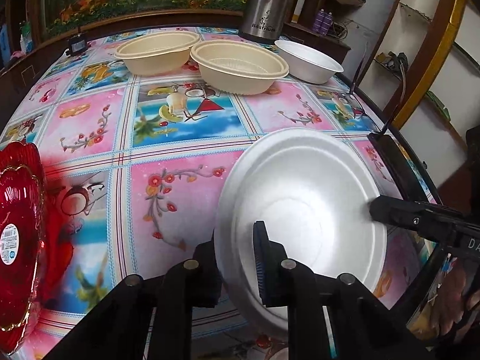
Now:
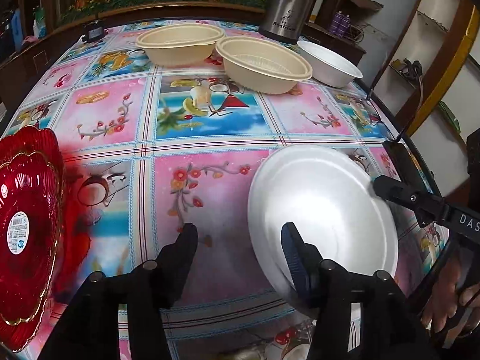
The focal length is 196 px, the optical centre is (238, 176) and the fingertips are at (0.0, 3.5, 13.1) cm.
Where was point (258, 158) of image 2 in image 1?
[233, 160]
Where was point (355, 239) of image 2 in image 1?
[341, 233]
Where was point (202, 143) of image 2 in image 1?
[177, 149]
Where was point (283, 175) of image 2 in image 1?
[258, 171]
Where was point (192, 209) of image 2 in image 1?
[166, 213]
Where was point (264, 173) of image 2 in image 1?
[238, 172]
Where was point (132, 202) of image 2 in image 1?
[110, 210]
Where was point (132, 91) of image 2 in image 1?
[111, 102]
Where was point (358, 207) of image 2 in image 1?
[343, 197]
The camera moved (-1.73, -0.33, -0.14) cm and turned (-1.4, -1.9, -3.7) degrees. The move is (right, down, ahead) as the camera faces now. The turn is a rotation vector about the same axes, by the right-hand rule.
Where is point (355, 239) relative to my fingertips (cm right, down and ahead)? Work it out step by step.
Same point in image 1: (341, 233)
Lens distortion: too large to triangulate
Depth by eye ≈ 13.1 cm
Right of the camera ≈ 9.4 cm
Down from the camera ≈ 5.1 cm
Offset = (right, down, depth) - fingertips = (9.4, 5.1, 13.1) - (0.0, 3.5, 13.1) = (9.4, 1.6, 0.0) cm
Between the fingers? no
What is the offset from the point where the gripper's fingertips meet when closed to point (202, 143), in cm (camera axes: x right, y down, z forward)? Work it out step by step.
Same point in image 1: (177, 149)
Lens distortion: too large to triangulate
Depth by eye ≈ 18.5 cm
Right of the camera = (x - centre x) · depth / focal length = (202 - 238) · 18.5 / 196 = -3.4 cm
Down from the camera = (y - centre y) · depth / focal length = (143 - 176) · 18.5 / 196 = -3.1 cm
Offset = (right, down, depth) - fingertips = (-3.4, -3.1, 18.5) - (0.0, 3.5, 13.1) = (-3.4, -6.6, 5.4) cm
Between the fingers? no
